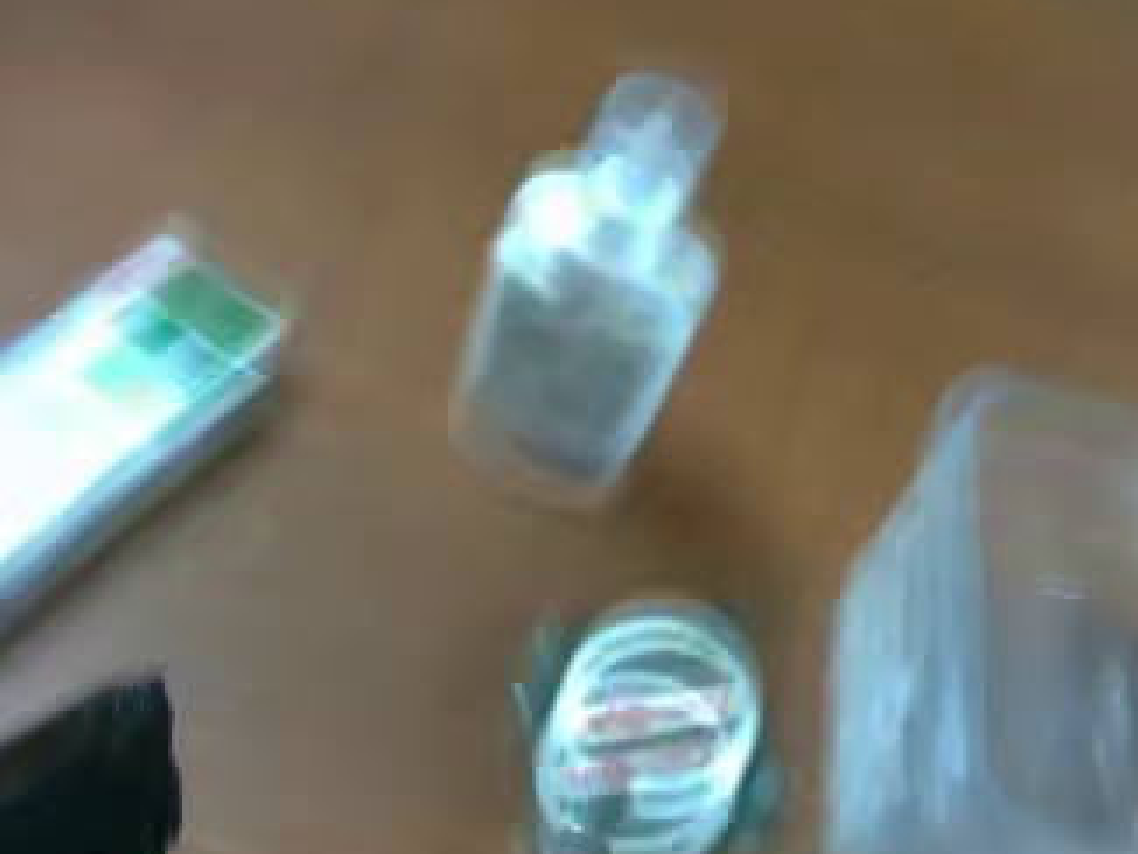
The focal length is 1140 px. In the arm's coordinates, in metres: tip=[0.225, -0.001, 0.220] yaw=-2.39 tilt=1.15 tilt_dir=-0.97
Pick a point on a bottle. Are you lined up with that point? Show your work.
Bottle: pixel (583, 299)
Going straight down, the gripper lands: below the image
Gap right in the image ~ 0.007 m
Gap up in the image ~ 0.169 m
Image right, in the arm's axes = (cos(yaw), sin(yaw)) = (cos(-2.39), sin(-2.39)) = (-0.731, -0.683)
Image up, in the arm's axes = (-sin(yaw), cos(yaw)) = (0.683, -0.731)
Move = gap right * image right + gap up * image up = 0.007 * (-0.731, -0.683) + 0.169 * (0.683, -0.731) = (0.110, -0.128) m
New position = tip + move = (0.225, -0.001) + (0.110, -0.128) = (0.335, -0.129) m
Distance to move = sqrt(0.110**2 + (-0.128)**2) = 0.169 m
Lined up (within 0.02 m)? 0.169 >= 0.02, so no
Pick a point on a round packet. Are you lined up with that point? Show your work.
Round packet: pixel (649, 729)
Going straight down, the gripper lands: below the image
Gap right in the image ~ 0.047 m
Gap up in the image ~ 0.075 m
Image right, in the arm's axes = (cos(yaw), sin(yaw)) = (cos(-2.39), sin(-2.39)) = (-0.731, -0.683)
Image up, in the arm's axes = (-sin(yaw), cos(yaw)) = (0.683, -0.731)
Move = gap right * image right + gap up * image up = 0.047 * (-0.731, -0.683) + 0.075 * (0.683, -0.731) = (0.017, -0.087) m
New position = tip + move = (0.225, -0.001) + (0.017, -0.087) = (0.242, -0.088) m
Distance to move = sqrt(0.017**2 + (-0.087)**2) = 0.089 m
Lined up (within 0.02 m)? 0.089 >= 0.02, so no
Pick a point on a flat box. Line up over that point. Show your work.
Flat box: pixel (12, 446)
Going straight down, the gripper lands: below the image
Gap right in the image ~ -0.132 m
Gap up in the image ~ 0.131 m
Image right, in the arm's axes = (cos(yaw), sin(yaw)) = (cos(-2.39), sin(-2.39)) = (-0.731, -0.683)
Image up, in the arm's axes = (-sin(yaw), cos(yaw)) = (0.683, -0.731)
Move = gap right * image right + gap up * image up = -0.132 * (-0.731, -0.683) + 0.131 * (0.683, -0.731) = (0.186, -0.006) m
New position = tip + move = (0.225, -0.001) + (0.186, -0.006) = (0.411, -0.007) m
Distance to move = sqrt(0.186**2 + (-0.006)**2) = 0.186 m
Lined up before the move (within 0.02 m)? 0.186 >= 0.02, so no
